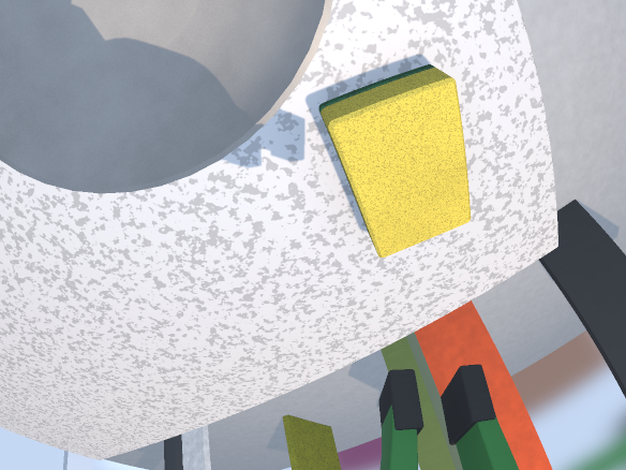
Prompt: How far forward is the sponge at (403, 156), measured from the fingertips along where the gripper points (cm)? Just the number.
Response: 11.8

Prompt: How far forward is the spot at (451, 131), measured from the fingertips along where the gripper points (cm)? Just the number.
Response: 12.2

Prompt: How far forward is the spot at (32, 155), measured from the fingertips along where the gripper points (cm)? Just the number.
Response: 6.8

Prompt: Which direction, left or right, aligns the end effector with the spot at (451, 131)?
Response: right

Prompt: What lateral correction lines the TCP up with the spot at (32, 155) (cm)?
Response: 18.2 to the left

